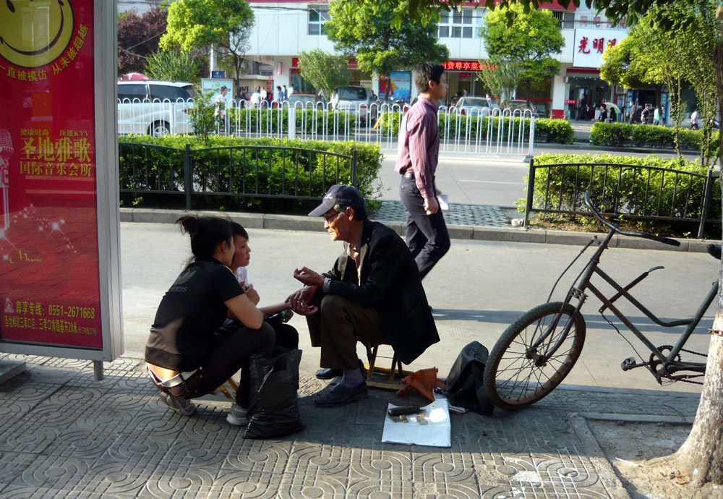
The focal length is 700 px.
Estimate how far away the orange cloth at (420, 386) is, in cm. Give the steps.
Edge pixels: (401, 383), (444, 383)
Real size ≈ 25.2 cm
Size in pixels = 444 − 401 = 43 px
Depth = focal length × real size ÷ size in pixels = 700 × 25.2 ÷ 43 = 410.2 cm
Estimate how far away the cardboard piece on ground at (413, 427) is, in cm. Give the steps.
Edge pixels: (383, 424), (450, 424)
Real size ≈ 35.6 cm
Size in pixels = 450 − 383 = 67 px
Depth = focal length × real size ÷ size in pixels = 700 × 35.6 ÷ 67 = 371.9 cm
